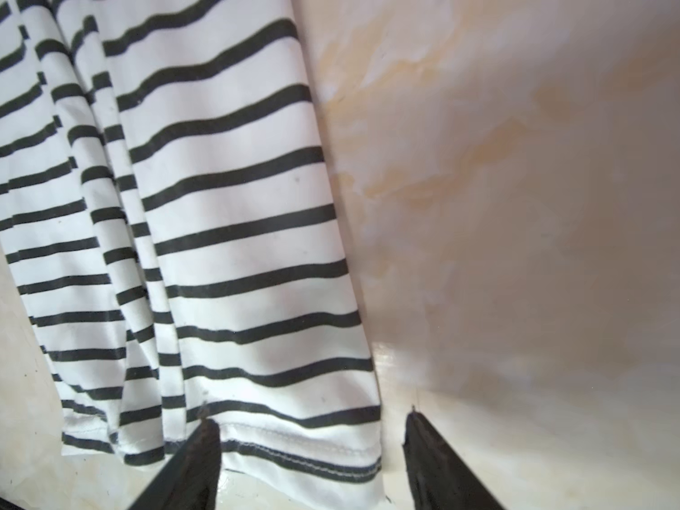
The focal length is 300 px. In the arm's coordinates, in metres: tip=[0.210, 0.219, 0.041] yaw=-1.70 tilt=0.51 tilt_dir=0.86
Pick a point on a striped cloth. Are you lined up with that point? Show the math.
Striped cloth: at (138, 111)
Spot straight below the gripper: (335, 388)
Gap right in the image: about -0.073 m
Gap up in the image: about 0.096 m
Image right, in the arm's axes = (cos(yaw), sin(yaw)) = (cos(-1.70), sin(-1.70)) = (-0.129, -0.992)
Image up, in the arm's axes = (-sin(yaw), cos(yaw)) = (0.992, -0.129)
Move = gap right * image right + gap up * image up = -0.073 * (-0.129, -0.992) + 0.096 * (0.992, -0.129) = (0.105, 0.060) m
Goal = tip + move = (0.210, 0.219) + (0.105, 0.060) = (0.315, 0.279) m
Distance to move = sqrt(0.105^2 + 0.060^2) = 0.121 m
Lined up (within 0.02 m)? 0.121 >= 0.02, so no
